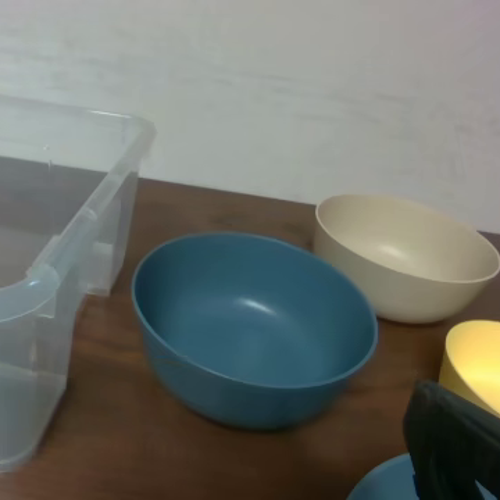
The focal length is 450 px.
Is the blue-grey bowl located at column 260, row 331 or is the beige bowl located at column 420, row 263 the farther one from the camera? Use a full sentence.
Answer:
Of the pair the blue-grey bowl located at column 260, row 331 and the beige bowl located at column 420, row 263, the one farther out is the beige bowl.
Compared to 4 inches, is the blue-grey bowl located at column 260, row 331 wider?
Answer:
yes
